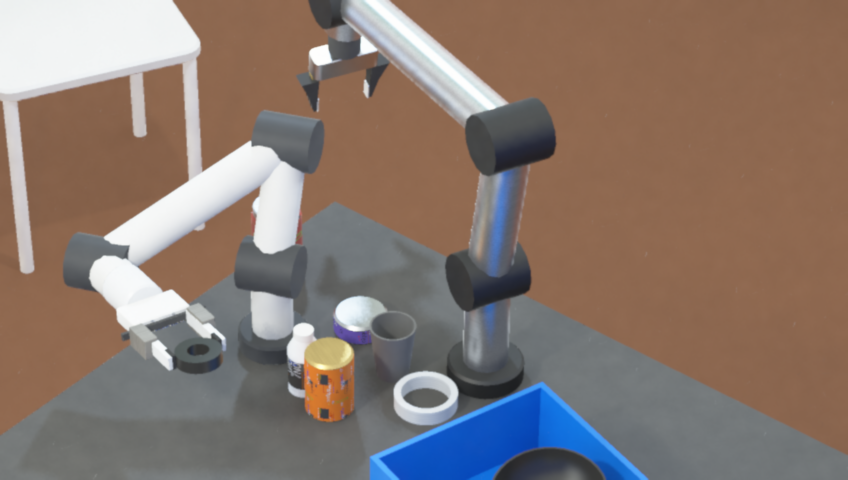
Tell me how far into the scene the can at (329, 379) sits, measured from the camera. (Unit: feet) A rough figure will do.
=> 13
what's the real distance pixel (687, 195) to the can at (329, 379)
(Unit: feet) A rough figure will do.
=> 7
I need to know: is pixel (263, 320) over 7.9 ft from the camera?
=> Yes
Tell me the distance between the camera and pixel (721, 139). (Unit: feet) A rough figure will do.
=> 19
Pixel (186, 360) is how far from the camera, in feet? A rough figure will do.
=> 12
camera distance: pixel (14, 379) less than pixel (306, 99)?
=> Yes
Report the depth value at pixel (687, 195). (Unit: feet) A rough figure will do.
=> 19
distance camera pixel (491, 464)
(Unit: feet) A rough figure will do.
=> 13
